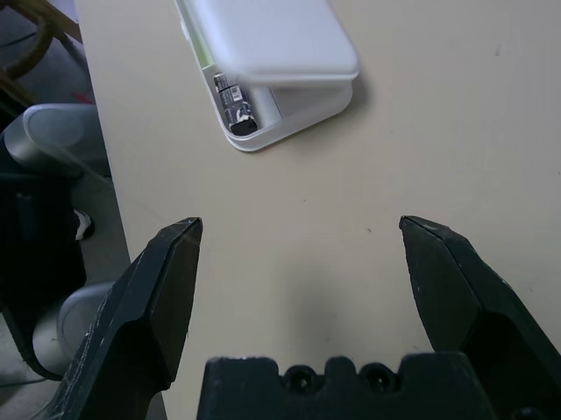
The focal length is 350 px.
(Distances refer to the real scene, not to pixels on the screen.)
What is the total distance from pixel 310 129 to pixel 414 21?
3.84 inches

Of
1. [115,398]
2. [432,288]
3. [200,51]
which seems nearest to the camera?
[115,398]

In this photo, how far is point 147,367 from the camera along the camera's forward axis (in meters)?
0.082

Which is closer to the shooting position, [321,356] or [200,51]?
[321,356]

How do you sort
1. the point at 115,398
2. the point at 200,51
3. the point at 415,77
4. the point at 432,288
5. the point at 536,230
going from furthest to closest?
the point at 200,51 > the point at 415,77 > the point at 536,230 > the point at 432,288 > the point at 115,398

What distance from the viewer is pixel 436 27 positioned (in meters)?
0.215

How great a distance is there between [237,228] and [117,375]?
0.140 metres

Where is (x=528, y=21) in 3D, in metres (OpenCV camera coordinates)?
(0.149, -0.111, 0.202)

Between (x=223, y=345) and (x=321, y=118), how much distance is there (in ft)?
0.475

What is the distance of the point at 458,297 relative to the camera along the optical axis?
8.5cm

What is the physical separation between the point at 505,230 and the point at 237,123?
0.522ft

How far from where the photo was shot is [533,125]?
7.32 inches

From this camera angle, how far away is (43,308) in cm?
34.1

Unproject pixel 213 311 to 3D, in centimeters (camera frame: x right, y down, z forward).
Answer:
(-3.5, 5.8, 19.7)

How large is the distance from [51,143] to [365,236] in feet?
1.240

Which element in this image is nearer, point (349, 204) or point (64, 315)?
point (349, 204)

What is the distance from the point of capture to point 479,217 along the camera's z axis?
181 millimetres

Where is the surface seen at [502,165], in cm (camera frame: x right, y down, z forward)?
(12.3, -2.4, 18.4)

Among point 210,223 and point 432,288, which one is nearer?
point 432,288

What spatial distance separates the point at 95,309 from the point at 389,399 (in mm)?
364

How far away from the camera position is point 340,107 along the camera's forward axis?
0.209 m

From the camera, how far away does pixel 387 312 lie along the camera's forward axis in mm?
178

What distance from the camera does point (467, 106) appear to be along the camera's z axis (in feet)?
0.645
